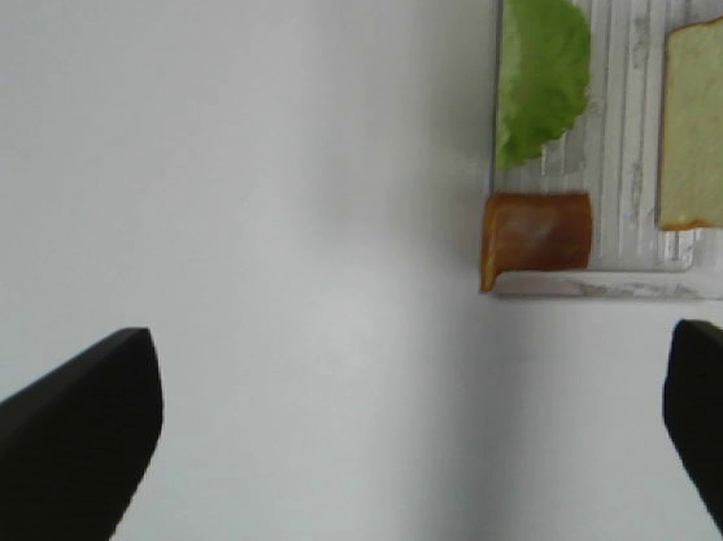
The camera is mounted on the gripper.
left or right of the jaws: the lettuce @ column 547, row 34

Right.

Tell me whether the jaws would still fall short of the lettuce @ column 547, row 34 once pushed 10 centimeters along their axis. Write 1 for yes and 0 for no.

1

